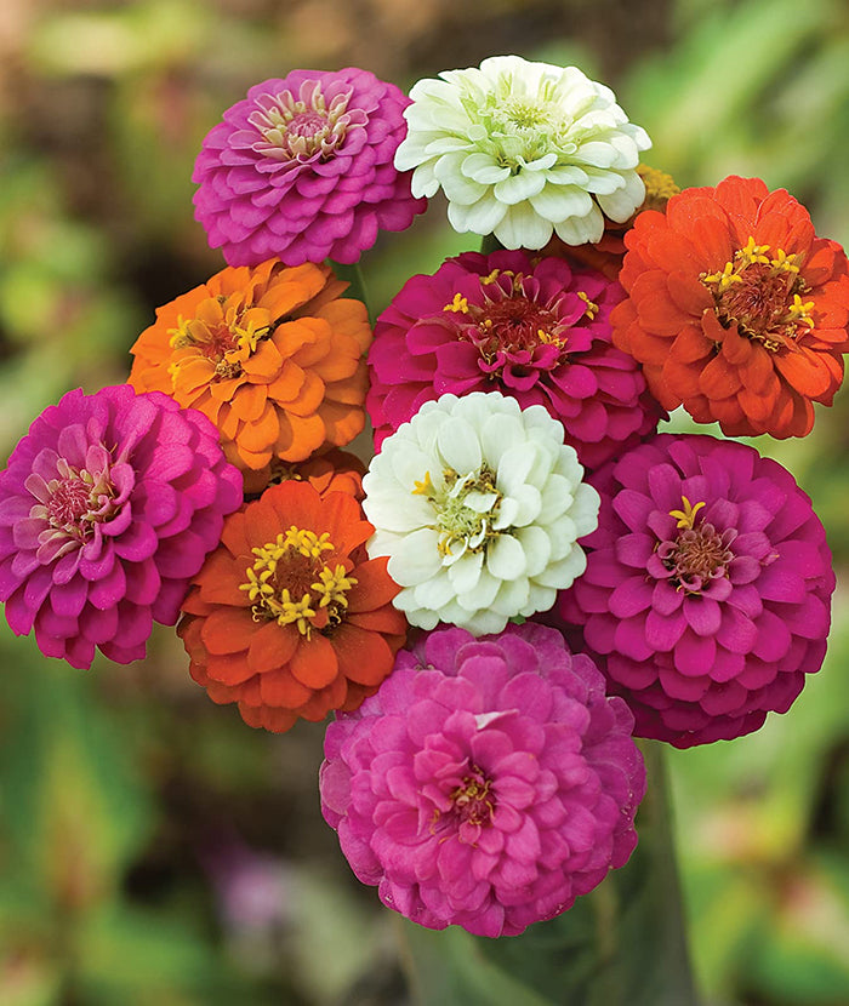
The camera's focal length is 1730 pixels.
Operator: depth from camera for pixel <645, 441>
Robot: 0.366 meters.
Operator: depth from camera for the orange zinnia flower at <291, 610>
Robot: 0.343 meters.
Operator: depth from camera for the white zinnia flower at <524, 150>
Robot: 0.363 meters.
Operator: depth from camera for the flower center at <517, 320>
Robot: 0.361 meters.
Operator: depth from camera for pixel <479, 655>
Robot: 0.335 meters.
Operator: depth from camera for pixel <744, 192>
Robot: 0.372 meters.
